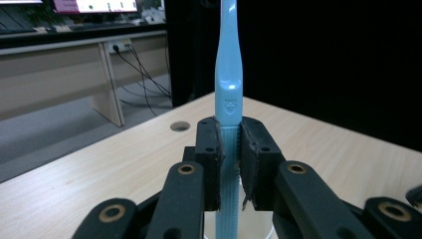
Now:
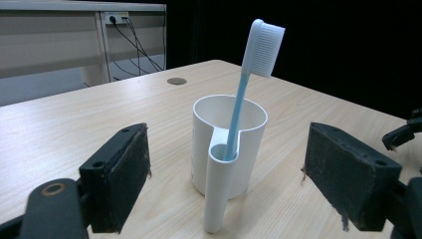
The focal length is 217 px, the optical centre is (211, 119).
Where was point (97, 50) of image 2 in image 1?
[102, 78]
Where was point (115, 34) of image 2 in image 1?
[119, 61]
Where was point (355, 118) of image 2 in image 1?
[372, 157]
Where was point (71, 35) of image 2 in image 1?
[76, 68]
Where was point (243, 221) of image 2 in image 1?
out of view
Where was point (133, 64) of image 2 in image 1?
[139, 85]
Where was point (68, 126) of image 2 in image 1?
[71, 203]
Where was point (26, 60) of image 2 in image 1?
[36, 97]
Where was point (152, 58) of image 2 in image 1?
[157, 80]
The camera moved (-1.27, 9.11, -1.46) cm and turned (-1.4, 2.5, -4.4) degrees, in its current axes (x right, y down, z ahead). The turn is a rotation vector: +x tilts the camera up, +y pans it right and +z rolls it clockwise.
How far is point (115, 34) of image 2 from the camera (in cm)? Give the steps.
Same point in image 1: (119, 61)
Lens distortion: small
Corrected for the turn = (119, 61) rotated by (1.4, -2.5, 4.4) degrees = (112, 47)
Parallax in y = 47 - 34 = 13 px
Pixels from centre = 47 - 119 = -72 px
Depth = (focal length * move down - pixels from centre * move ahead) / parallax = (217 * 9.11 - (-72) * (-1.46)) / 13 = (1976.87 - 105.12) / 13 = 1871.75 / 13 = 144.0 cm
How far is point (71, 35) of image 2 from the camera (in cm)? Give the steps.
Same point in image 1: (76, 68)
Lens distortion: small
Corrected for the turn = (76, 68) rotated by (1.4, -2.5, 4.4) degrees = (66, 50)
Parallax in y = 50 - 35 = 15 px
Pixels from centre = 50 - 119 = -69 px
Depth = (focal length * move down - pixels from centre * move ahead) / parallax = (217 * 9.11 - (-69) * (-1.46)) / 15 = (1976.87 - 100.74) / 15 = 1876.13 / 15 = 125.1 cm
